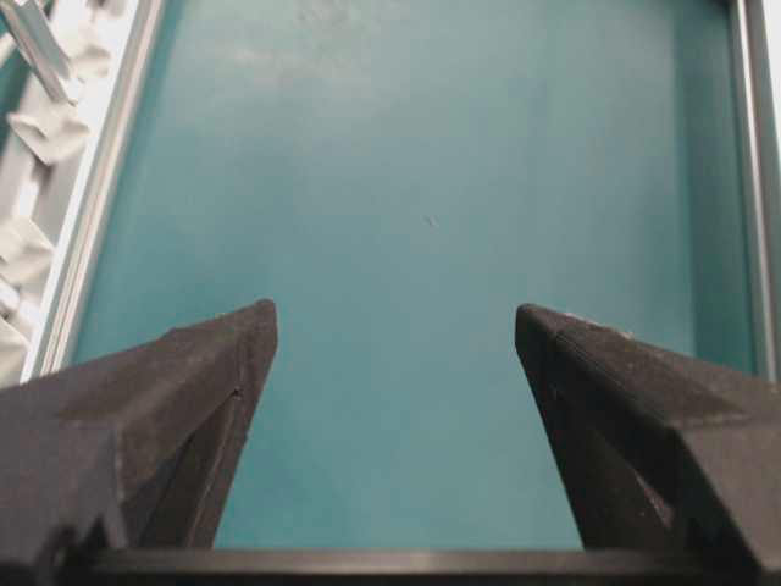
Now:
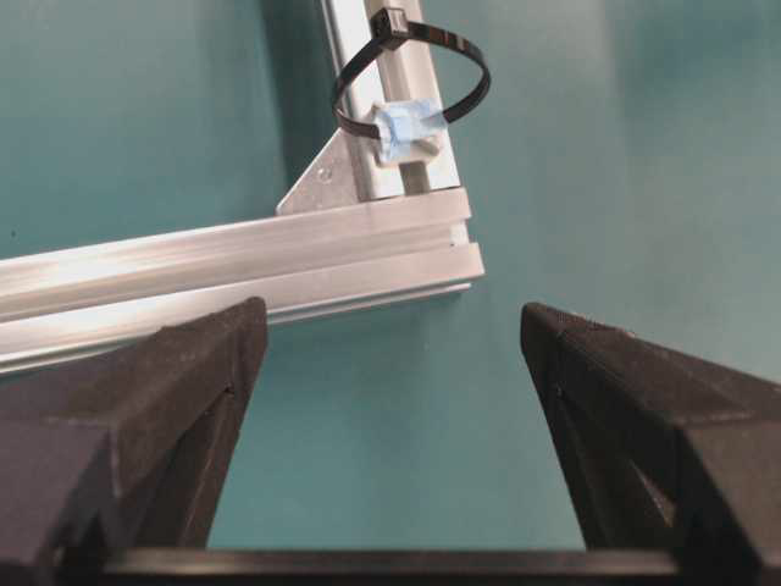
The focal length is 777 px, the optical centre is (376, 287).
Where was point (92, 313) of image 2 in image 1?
out of view
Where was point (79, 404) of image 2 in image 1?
on the gripper
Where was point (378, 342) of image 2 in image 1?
out of view
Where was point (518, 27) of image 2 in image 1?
out of view
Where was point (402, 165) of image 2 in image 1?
out of view
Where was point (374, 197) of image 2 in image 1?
out of view
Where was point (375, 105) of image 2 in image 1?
out of view
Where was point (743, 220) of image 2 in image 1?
out of view
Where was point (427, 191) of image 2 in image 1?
out of view
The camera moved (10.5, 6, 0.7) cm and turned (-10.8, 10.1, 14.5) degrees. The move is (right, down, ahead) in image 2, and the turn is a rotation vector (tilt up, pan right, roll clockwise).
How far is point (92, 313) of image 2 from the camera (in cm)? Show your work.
Match in image 1: out of view, so can't triangulate
Estimated depth ≈ 22.6 cm
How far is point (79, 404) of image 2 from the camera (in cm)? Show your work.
Match in image 1: it moves with the camera, so can't triangulate
Estimated depth ≈ 10.0 cm
